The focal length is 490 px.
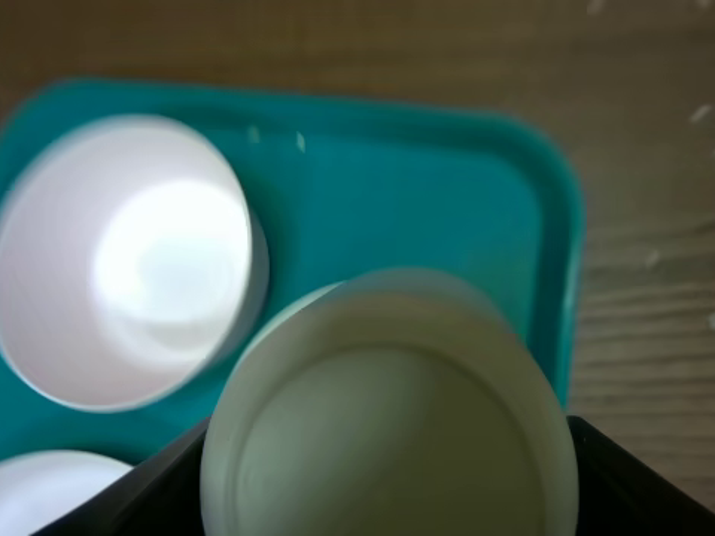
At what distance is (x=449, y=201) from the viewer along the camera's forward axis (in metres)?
0.225

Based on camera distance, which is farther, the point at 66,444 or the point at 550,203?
the point at 66,444

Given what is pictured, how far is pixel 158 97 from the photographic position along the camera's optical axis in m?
0.256

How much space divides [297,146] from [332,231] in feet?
0.158

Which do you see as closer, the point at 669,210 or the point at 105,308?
the point at 669,210

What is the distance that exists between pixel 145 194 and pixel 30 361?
0.087 m

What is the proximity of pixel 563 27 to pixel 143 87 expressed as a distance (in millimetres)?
217

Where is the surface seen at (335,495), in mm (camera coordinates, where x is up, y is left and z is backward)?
(-31, 3, -66)

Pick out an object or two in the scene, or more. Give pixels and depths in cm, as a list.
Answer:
- cup (389, 371): 6.7 cm

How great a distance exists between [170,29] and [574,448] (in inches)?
11.94

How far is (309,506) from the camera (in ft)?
0.217

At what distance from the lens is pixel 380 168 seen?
23.5 centimetres

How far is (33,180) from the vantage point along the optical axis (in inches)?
8.67

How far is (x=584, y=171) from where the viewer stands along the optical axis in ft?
0.713

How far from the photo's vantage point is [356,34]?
257 millimetres

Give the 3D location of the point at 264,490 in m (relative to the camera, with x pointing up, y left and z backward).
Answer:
(-0.031, 0.013, -0.067)

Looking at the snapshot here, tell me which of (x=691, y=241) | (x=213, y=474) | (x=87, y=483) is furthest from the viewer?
(x=87, y=483)

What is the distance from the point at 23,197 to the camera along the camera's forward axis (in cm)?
22.0
